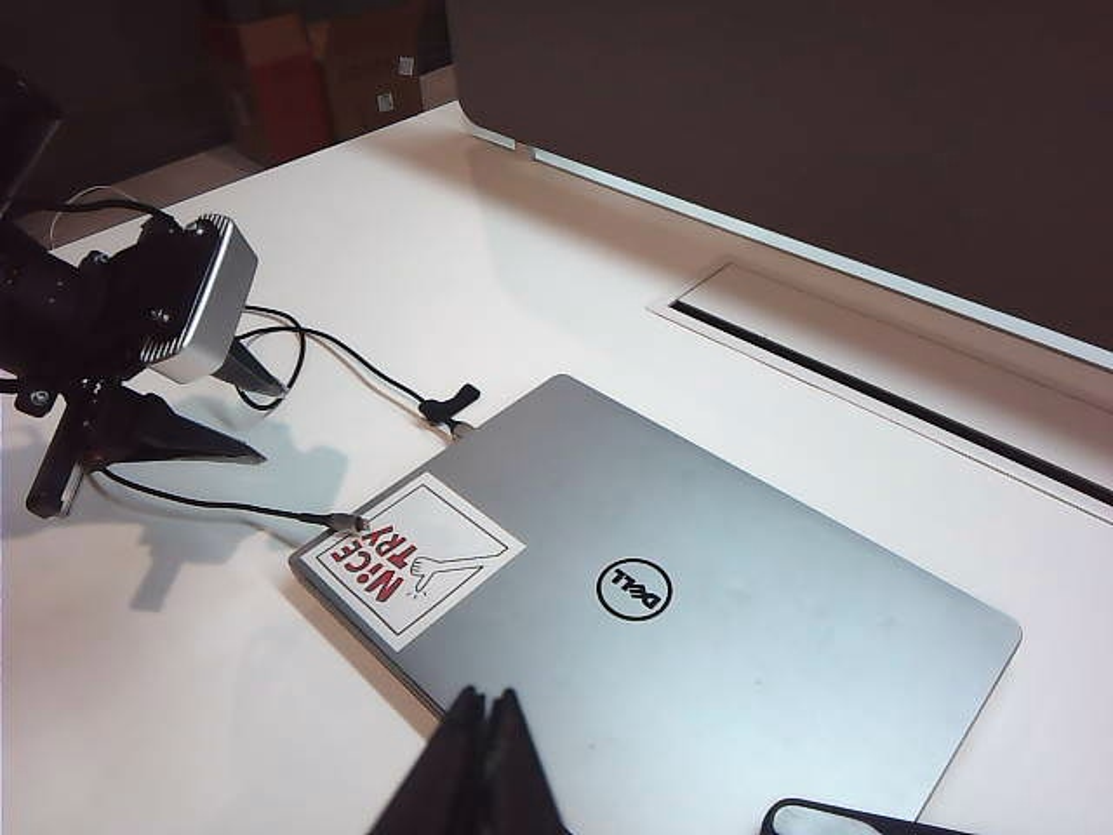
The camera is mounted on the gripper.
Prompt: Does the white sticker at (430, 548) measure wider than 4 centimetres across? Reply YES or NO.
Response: YES

